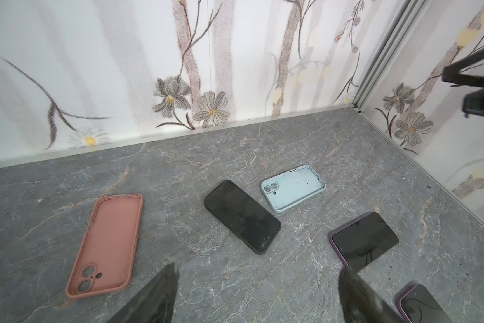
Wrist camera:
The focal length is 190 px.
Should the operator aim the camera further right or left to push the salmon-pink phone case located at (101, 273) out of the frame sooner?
Right
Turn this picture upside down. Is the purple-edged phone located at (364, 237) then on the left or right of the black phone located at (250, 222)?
Left
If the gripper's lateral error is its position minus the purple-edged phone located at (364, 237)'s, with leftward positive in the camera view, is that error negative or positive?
Positive
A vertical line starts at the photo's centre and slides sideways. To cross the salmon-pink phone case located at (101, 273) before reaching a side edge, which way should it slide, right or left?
Left
